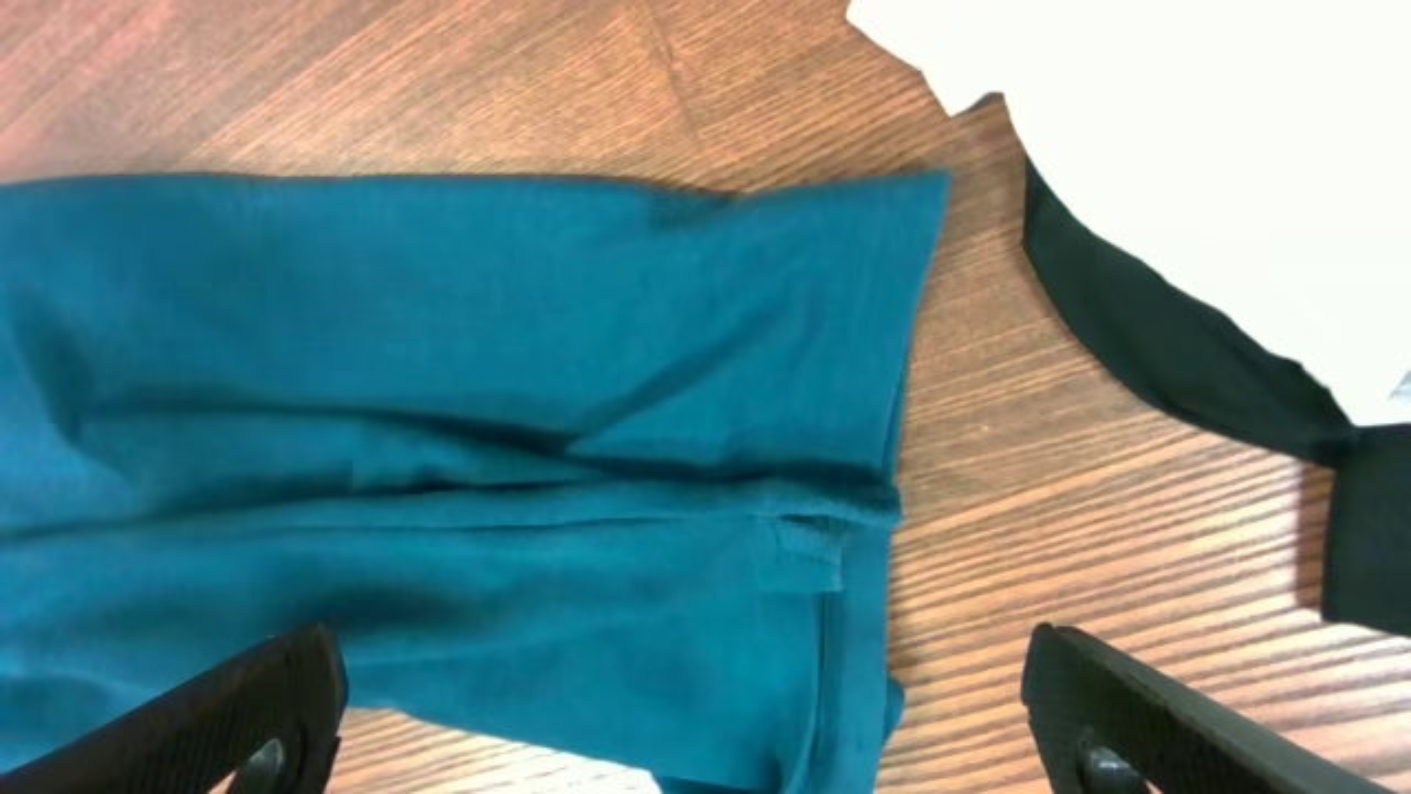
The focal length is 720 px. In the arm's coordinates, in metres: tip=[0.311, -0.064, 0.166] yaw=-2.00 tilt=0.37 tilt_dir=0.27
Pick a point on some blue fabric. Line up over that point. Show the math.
Blue fabric: at (468, 417)
Going straight down, the gripper lands at: (817, 422)
Offset right in the image ≈ -0.147 m
Offset up in the image ≈ -0.007 m
Image right, in the arm's axes = (cos(yaw), sin(yaw)) = (cos(-2.00), sin(-2.00)) = (-0.416, -0.909)
Image up, in the arm's axes = (-sin(yaw), cos(yaw)) = (0.909, -0.416)
Move = offset right · image right + offset up · image up = -0.147 · (-0.416, -0.909) + (-0.007) · (0.909, -0.416) = (0.055, 0.137) m
Goal = tip + move = (0.311, -0.064) + (0.055, 0.137) = (0.366, 0.073) m
Length of the move = √(0.055² + 0.137²) = 0.148 m
Lined up before moving (within 0.02 m)? 0.148 ≥ 0.02, so no
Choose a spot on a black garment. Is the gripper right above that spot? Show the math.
Black garment: at (1173, 349)
Going straight down, the gripper lands at: (817, 422)
Offset right in the image ≈ 0.113 m
Offset up in the image ≈ 0.030 m
Image right, in the arm's axes = (cos(yaw), sin(yaw)) = (cos(-2.00), sin(-2.00)) = (-0.416, -0.909)
Image up, in the arm's axes = (-sin(yaw), cos(yaw)) = (0.909, -0.416)
Move = offset right · image right + offset up · image up = 0.113 · (-0.416, -0.909) + 0.030 · (0.909, -0.416) = (-0.020, -0.115) m
Goal = tip + move = (0.311, -0.064) + (-0.020, -0.115) = (0.291, -0.179) m
Length of the move = √((-0.020)² + (-0.115)²) = 0.117 m
Lined up (within 0.02 m)? 0.117 ≥ 0.02, so no
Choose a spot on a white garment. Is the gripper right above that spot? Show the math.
White garment: at (1213, 113)
Going straight down, the gripper lands at: (817, 422)
Offset right in the image ≈ 0.110 m
Offset up in the image ≈ 0.098 m
Image right, in the arm's axes = (cos(yaw), sin(yaw)) = (cos(-2.00), sin(-2.00)) = (-0.416, -0.909)
Image up, in the arm's axes = (-sin(yaw), cos(yaw)) = (0.909, -0.416)
Move = offset right · image right + offset up · image up = 0.110 · (-0.416, -0.909) + 0.098 · (0.909, -0.416) = (0.043, -0.141) m
Goal = tip + move = (0.311, -0.064) + (0.043, -0.141) = (0.354, -0.205) m
Length of the move = √(0.043² + (-0.141)²) = 0.147 m
Lined up (within 0.02 m)? 0.147 ≥ 0.02, so no
